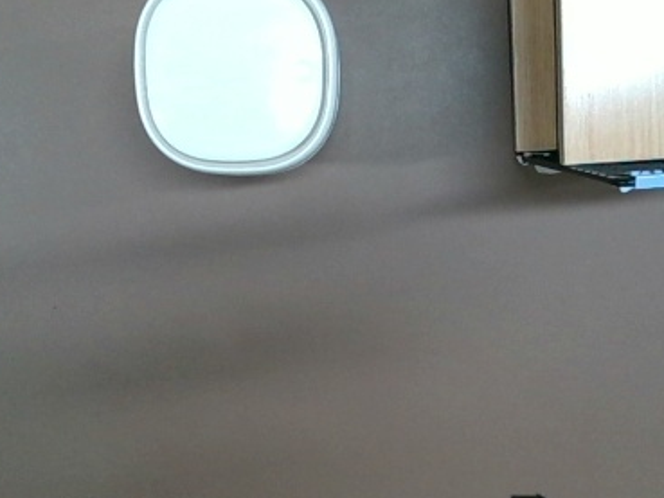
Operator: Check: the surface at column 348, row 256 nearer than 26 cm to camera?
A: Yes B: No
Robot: B: No
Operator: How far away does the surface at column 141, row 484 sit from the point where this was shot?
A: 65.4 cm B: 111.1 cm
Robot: A: 65.4 cm
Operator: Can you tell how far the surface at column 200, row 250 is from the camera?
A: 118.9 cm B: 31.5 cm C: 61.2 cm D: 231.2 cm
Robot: C: 61.2 cm
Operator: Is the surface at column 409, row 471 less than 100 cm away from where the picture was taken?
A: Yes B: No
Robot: A: Yes
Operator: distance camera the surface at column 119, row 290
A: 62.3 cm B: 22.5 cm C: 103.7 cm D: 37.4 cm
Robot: A: 62.3 cm
